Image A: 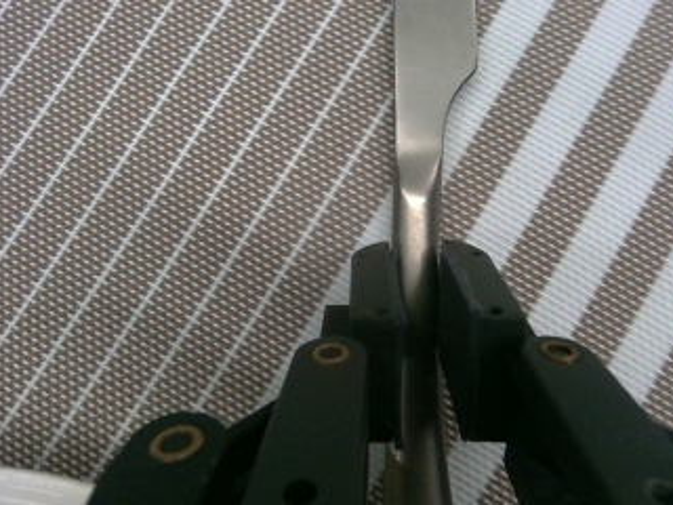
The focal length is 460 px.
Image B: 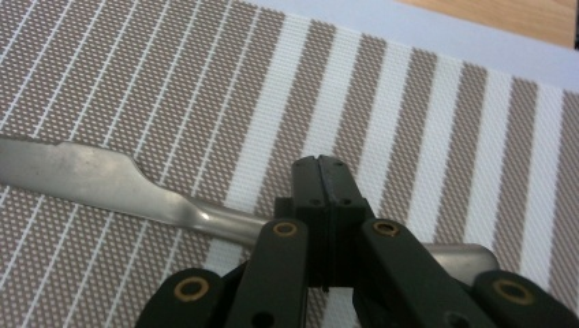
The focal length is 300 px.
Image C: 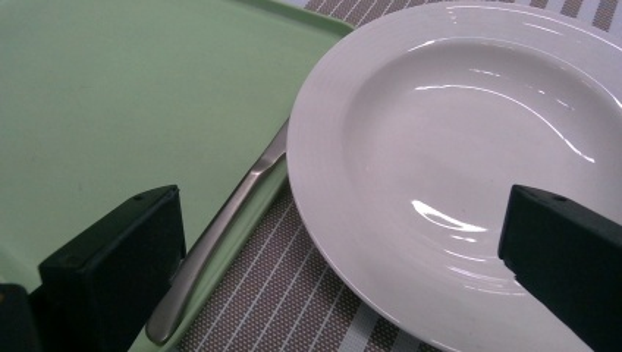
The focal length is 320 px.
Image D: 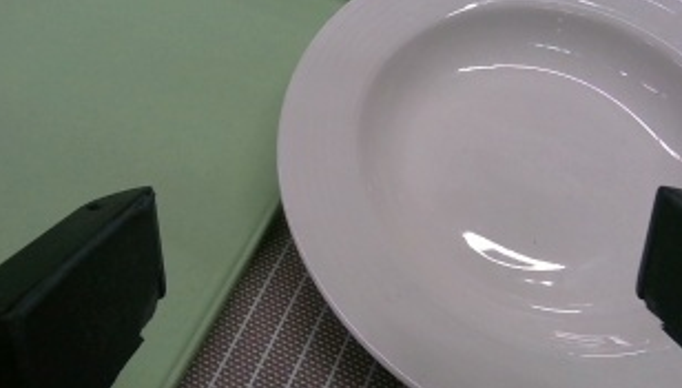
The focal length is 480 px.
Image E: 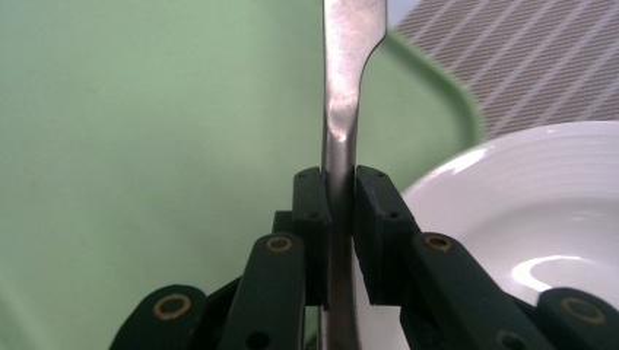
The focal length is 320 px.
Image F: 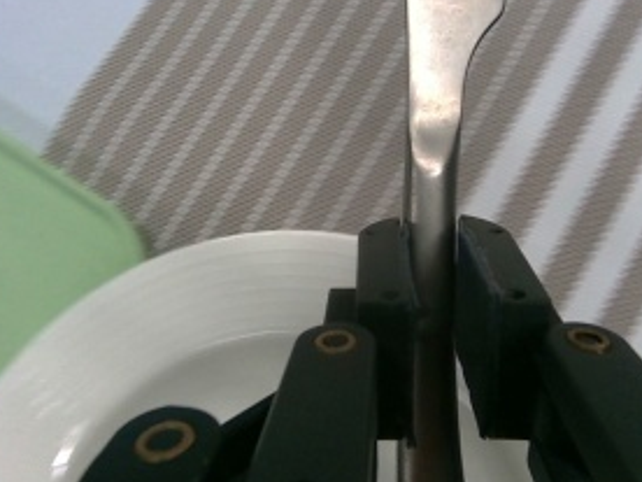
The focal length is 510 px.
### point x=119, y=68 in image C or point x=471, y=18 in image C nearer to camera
point x=471, y=18 in image C

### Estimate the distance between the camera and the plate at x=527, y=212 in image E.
5.2 inches

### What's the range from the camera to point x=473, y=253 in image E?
5.5 inches

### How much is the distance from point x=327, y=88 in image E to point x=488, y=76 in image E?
4.6 inches

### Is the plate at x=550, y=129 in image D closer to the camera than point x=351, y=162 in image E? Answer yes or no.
no

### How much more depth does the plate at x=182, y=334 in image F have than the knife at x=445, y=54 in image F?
2.5 inches

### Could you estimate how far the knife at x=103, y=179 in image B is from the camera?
4.2 inches

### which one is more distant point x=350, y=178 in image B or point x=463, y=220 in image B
point x=463, y=220 in image B

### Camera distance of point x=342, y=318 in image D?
6.1 inches

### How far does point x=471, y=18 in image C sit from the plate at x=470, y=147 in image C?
3.5 inches

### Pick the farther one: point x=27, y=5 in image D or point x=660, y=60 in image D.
point x=27, y=5 in image D

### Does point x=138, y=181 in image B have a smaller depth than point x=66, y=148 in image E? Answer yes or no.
yes

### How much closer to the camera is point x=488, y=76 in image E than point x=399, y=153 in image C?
1.2 inches

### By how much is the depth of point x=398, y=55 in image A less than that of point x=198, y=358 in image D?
3.2 inches

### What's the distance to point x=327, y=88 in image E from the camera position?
3.7 inches

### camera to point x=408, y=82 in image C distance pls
8.3 inches

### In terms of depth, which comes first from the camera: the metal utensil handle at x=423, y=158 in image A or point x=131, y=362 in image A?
the metal utensil handle at x=423, y=158 in image A

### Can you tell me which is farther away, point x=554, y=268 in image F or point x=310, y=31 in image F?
point x=310, y=31 in image F

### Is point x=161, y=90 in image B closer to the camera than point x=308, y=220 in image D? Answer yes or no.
yes

